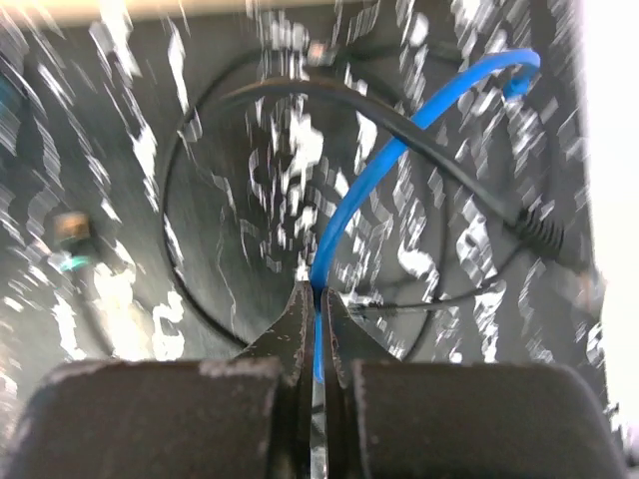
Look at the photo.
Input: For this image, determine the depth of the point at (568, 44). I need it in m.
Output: Around 0.349 m
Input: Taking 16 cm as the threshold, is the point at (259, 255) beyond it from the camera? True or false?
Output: True
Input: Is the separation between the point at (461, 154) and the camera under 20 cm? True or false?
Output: False
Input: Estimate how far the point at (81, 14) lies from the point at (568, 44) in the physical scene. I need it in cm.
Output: Around 40.9 cm
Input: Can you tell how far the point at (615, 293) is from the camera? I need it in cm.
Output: Around 37.5 cm
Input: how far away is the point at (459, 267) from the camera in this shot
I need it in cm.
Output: Around 35.0 cm
